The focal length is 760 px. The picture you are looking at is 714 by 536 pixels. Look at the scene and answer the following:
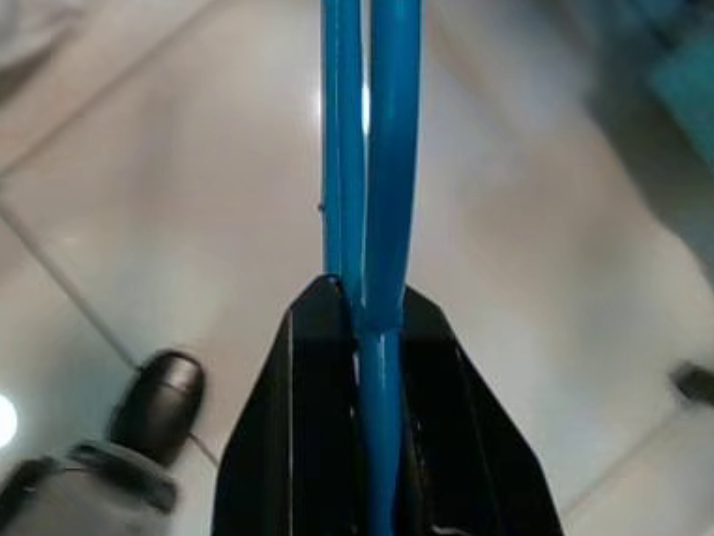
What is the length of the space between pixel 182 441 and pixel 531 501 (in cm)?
64.4

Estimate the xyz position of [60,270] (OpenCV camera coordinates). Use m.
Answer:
(-0.268, 0.002, 0.664)

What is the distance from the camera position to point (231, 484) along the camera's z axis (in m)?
0.07

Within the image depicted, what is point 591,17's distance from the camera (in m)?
0.81

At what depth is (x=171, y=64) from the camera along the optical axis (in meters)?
0.67

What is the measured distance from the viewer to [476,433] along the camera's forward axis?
0.08 metres

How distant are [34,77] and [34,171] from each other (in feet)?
0.29

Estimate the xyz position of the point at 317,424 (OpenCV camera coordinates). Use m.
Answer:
(-0.004, 0.015, 0.076)

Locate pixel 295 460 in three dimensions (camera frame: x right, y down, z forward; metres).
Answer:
(-0.006, 0.018, 0.073)

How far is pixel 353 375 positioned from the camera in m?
0.08

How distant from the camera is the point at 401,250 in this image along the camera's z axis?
0.244 ft

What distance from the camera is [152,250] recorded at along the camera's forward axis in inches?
25.96

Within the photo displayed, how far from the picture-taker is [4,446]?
663 mm

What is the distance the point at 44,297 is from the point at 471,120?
1.463 ft

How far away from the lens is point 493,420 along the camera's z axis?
81 mm

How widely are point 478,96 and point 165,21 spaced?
12.64 inches
